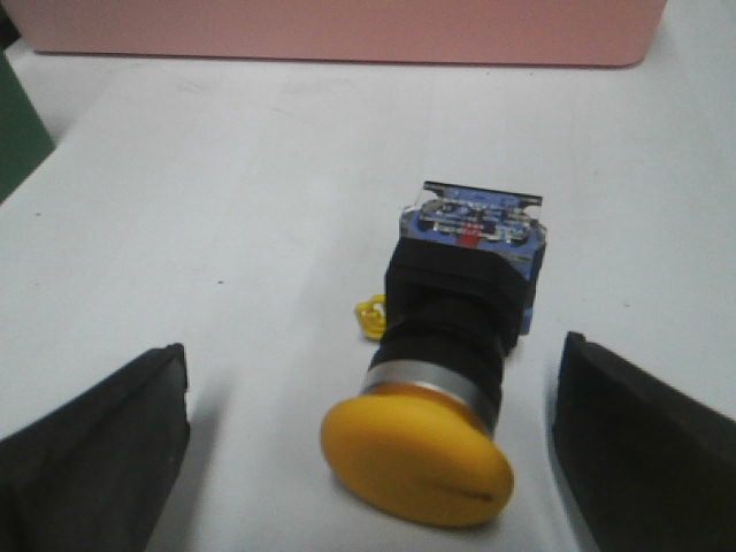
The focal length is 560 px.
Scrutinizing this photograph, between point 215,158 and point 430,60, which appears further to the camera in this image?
point 430,60

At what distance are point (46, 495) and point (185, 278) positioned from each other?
0.116 meters

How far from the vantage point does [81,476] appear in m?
0.072

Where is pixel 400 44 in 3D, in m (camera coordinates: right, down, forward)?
(0.014, -0.089, 0.245)

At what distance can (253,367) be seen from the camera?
0.153 metres

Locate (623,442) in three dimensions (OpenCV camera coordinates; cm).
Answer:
(3.9, 2.9, 8.7)

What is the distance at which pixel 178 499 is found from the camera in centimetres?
12.9

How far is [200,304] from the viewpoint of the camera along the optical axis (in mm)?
170

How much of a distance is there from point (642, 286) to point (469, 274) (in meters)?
0.065

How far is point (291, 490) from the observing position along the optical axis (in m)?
0.129

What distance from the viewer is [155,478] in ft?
0.315

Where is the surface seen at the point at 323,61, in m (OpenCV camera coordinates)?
(-0.021, -0.088, 0.263)

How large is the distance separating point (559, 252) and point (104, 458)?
0.453 feet

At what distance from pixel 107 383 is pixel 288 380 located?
6.5 centimetres

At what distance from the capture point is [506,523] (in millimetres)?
122

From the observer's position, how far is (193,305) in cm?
16.9

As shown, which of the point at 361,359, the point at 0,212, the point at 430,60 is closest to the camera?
the point at 361,359

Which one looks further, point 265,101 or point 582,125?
point 265,101

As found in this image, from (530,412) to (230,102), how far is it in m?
0.179

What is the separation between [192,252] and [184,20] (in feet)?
0.419

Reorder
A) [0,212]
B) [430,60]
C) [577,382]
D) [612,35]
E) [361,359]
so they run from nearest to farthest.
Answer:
[577,382] < [361,359] < [0,212] < [612,35] < [430,60]

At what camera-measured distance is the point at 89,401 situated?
0.082 m

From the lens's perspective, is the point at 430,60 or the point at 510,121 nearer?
the point at 510,121
